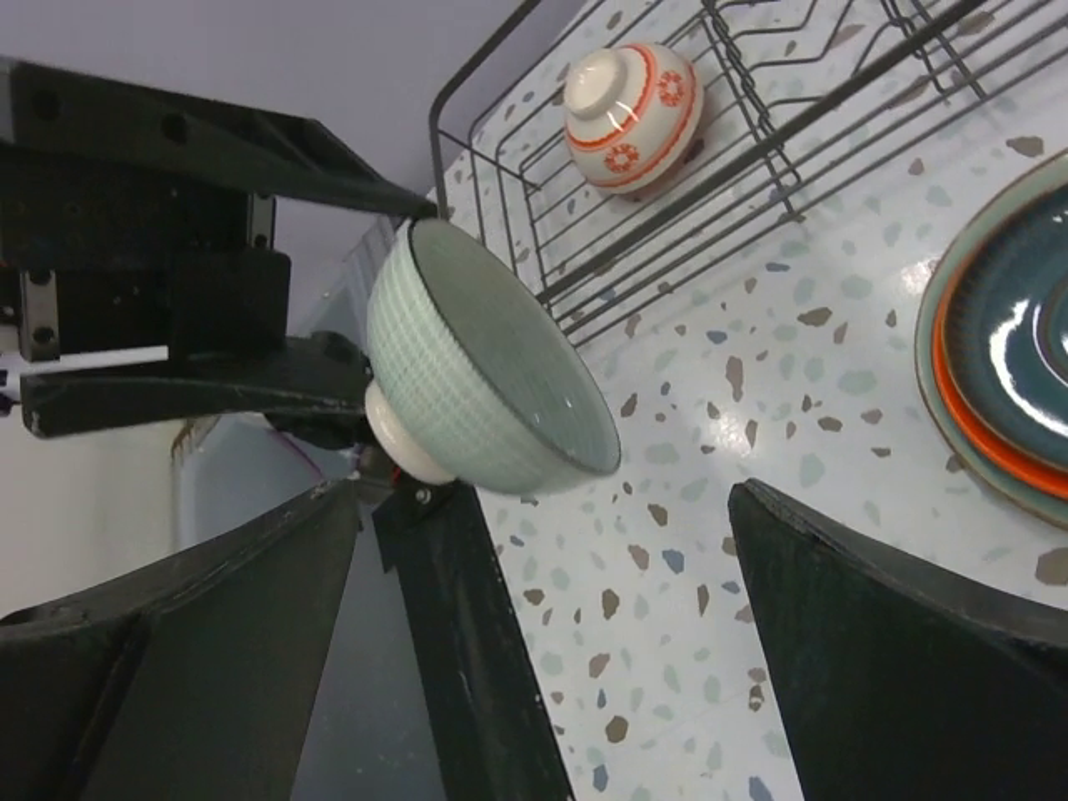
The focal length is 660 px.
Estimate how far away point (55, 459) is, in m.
0.93
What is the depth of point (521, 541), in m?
0.51
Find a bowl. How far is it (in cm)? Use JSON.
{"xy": [484, 399], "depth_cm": 18.7}
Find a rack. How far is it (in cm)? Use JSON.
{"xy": [825, 90], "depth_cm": 42.9}
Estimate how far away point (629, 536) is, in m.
0.45
